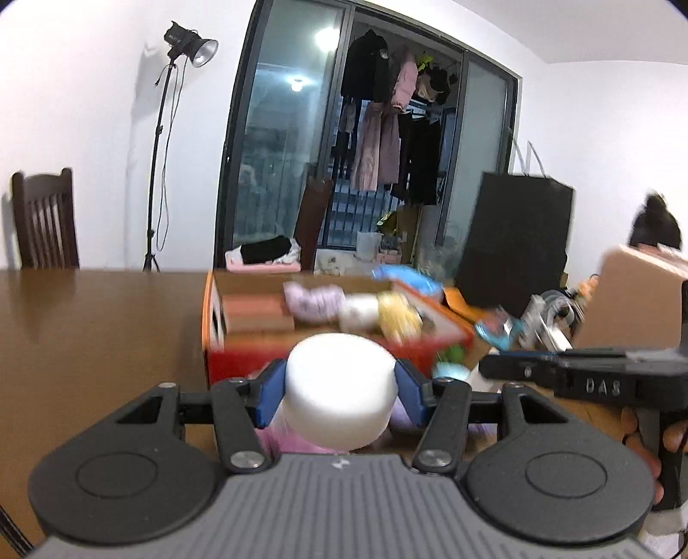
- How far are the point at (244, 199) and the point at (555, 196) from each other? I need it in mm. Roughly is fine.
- ~1839 mm
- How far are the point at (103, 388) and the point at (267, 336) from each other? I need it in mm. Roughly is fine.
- ~237 mm
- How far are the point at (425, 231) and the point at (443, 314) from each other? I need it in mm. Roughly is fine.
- ~3231 mm
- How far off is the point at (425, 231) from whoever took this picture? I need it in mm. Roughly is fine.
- ~3510 mm
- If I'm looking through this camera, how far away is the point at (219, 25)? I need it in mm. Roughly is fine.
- ~1324 mm
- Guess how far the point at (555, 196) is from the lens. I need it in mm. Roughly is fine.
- ~525 mm
